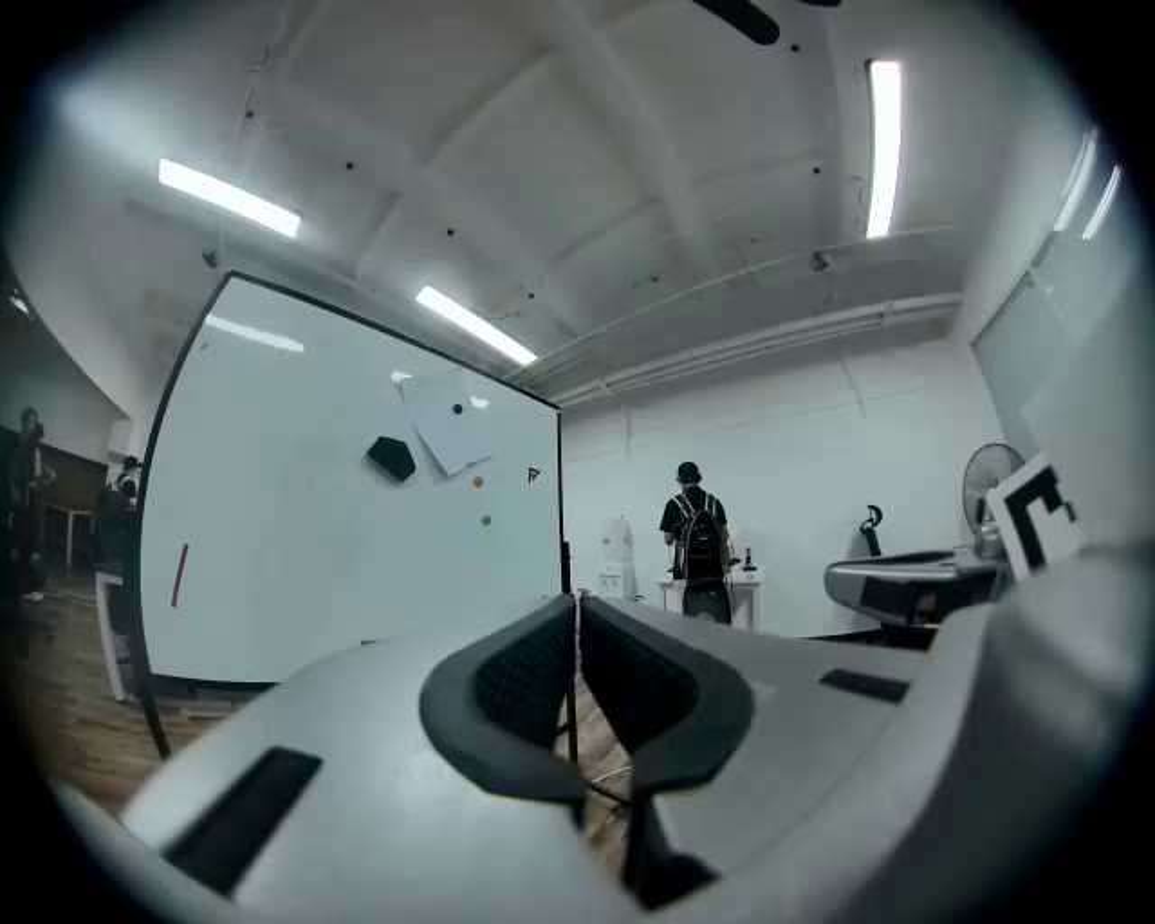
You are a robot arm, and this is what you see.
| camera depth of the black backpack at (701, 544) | 1.721 metres |
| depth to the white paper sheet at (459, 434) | 0.794 metres |
